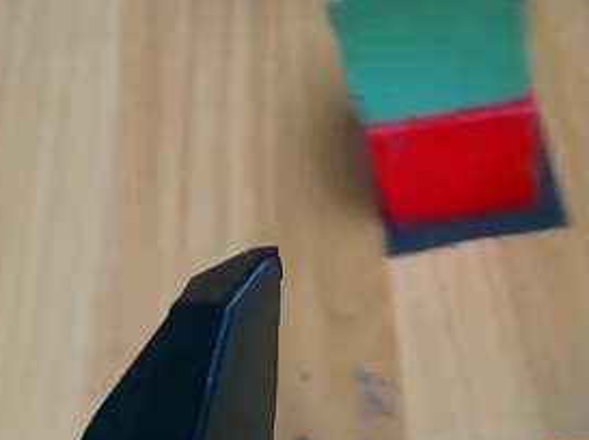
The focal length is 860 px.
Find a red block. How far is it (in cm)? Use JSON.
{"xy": [467, 162], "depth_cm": 21.4}
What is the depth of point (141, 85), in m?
0.277
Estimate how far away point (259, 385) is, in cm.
10.7
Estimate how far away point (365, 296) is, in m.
0.223
